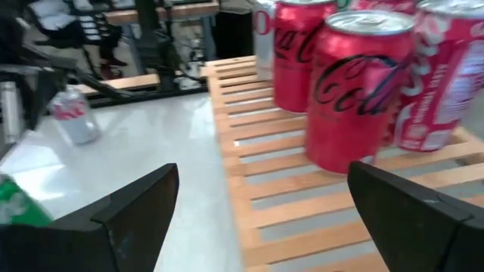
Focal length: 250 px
Question: Going from the bottom of the image toward the top, which do you get to later: the green can @ column 20, row 211 or the red can @ column 301, row 14?
Answer: the red can

Question: If you crop this photo a little at a time from the top edge, which of the green can @ column 20, row 211 or the red can @ column 301, row 14 gets cut off first?
Answer: the red can

Question: If the green can @ column 20, row 211 and the red can @ column 301, row 14 were swept rightward together in the camera's view, which of the green can @ column 20, row 211 or the red can @ column 301, row 14 would be at the back, liable to be bumped from behind?
Answer: the green can

Question: Suppose the green can @ column 20, row 211 gets flicked horizontally so it leaves the picture as soon as possible. Does it go right or left?
Answer: left

